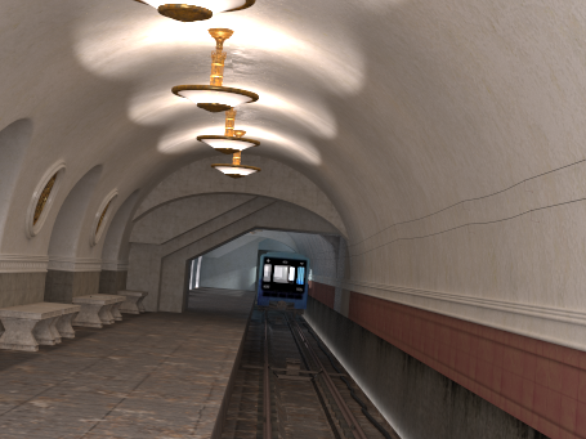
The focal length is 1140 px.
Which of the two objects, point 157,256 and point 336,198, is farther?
point 157,256

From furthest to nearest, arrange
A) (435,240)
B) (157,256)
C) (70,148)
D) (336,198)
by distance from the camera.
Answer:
(157,256), (336,198), (70,148), (435,240)

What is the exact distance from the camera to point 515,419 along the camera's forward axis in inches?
391

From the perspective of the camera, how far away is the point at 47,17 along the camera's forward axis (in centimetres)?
1062

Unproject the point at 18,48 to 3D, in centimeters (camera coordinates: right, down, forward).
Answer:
(-267, -167, 1094)

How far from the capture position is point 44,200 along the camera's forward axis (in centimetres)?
1663

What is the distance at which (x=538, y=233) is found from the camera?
8.86 metres

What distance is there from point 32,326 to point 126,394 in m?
4.13

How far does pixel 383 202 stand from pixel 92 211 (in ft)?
19.5

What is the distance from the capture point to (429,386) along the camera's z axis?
14.9m

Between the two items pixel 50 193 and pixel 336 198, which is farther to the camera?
pixel 336 198

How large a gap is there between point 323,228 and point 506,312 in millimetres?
19826

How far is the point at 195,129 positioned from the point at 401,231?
19.9 feet

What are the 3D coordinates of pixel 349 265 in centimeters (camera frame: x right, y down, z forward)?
(142, 116, 2902)

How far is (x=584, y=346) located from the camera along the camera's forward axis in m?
7.57

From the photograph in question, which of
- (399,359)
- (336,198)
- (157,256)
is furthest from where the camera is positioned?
(157,256)

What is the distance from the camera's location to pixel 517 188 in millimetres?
9293

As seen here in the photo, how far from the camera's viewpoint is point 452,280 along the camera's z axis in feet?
42.7

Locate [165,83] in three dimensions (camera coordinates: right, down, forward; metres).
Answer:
(-1.82, -1.95, 16.17)

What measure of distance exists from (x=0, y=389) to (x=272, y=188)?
17115 millimetres

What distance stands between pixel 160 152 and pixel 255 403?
5792 mm

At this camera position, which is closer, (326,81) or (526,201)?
(526,201)

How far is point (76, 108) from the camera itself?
14.8 meters
